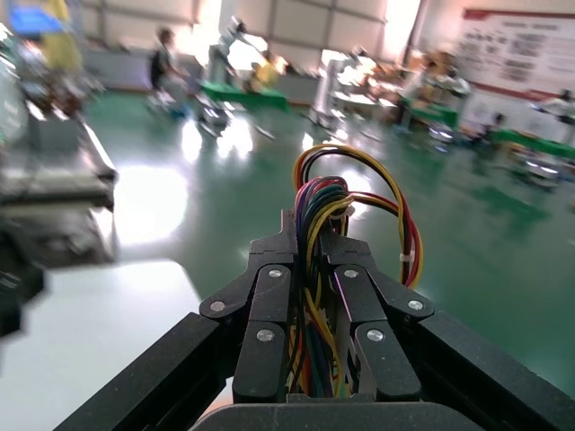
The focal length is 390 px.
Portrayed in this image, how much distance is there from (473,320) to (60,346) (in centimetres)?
235.3

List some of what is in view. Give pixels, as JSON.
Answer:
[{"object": "wires", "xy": [363, 175]}]

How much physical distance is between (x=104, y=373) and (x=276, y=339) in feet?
2.740

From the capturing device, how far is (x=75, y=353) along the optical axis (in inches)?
31.74

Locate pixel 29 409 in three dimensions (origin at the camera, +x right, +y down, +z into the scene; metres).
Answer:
(-0.464, 0.347, 0.683)

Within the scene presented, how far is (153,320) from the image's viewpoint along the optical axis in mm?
931

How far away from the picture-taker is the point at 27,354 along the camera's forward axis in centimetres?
78.0

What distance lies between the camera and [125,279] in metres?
1.040

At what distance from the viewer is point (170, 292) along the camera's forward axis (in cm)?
103.2

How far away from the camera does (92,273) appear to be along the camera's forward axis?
1.034 m

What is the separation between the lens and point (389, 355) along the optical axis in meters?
0.082

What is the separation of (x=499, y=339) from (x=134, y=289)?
2.201 metres

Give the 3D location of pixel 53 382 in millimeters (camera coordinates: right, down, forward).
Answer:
(-451, 323, 736)

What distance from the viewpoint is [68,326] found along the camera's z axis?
0.866 m

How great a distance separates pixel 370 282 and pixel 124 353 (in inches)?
33.79
